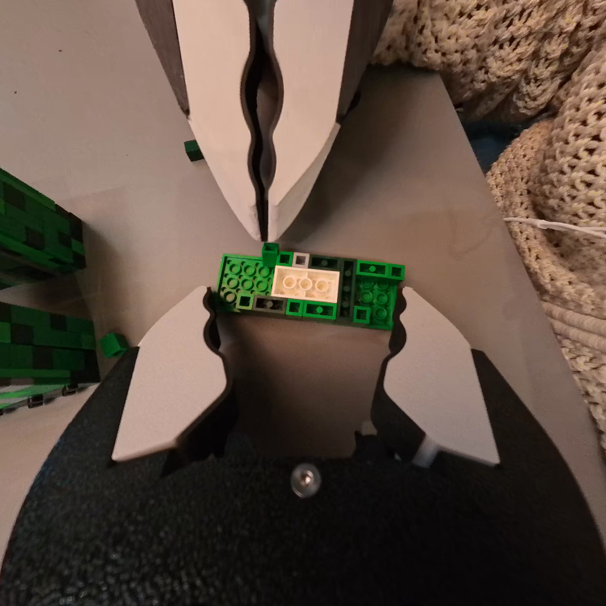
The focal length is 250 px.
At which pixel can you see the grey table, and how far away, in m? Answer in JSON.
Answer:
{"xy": [98, 98], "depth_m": 0.175}

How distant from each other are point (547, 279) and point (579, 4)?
0.169 m

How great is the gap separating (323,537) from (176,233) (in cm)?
15.6

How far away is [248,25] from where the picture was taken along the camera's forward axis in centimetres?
8.9

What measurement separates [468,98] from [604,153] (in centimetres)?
12.4

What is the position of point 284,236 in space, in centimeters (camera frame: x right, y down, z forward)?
(-1.1, -4.0, 15.1)

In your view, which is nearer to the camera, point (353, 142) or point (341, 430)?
point (341, 430)

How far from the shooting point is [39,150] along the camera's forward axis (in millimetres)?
165

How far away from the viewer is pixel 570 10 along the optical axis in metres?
0.158

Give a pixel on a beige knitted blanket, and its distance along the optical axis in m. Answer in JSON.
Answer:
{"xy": [527, 135], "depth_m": 0.226}

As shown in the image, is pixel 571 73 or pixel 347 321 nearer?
pixel 347 321

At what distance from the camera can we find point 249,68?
0.094 m

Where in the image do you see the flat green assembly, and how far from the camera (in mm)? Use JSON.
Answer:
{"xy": [311, 288], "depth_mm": 126}

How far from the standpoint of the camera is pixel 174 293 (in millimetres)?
142

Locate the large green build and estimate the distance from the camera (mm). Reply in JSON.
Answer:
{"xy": [47, 340], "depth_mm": 110}

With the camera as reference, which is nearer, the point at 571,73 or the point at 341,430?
the point at 341,430

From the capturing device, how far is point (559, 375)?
0.430 feet

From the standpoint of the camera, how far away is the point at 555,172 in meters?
0.146

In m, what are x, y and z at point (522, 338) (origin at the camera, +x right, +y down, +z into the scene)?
(0.118, 0.019, 0.136)

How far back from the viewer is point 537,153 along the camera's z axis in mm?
193
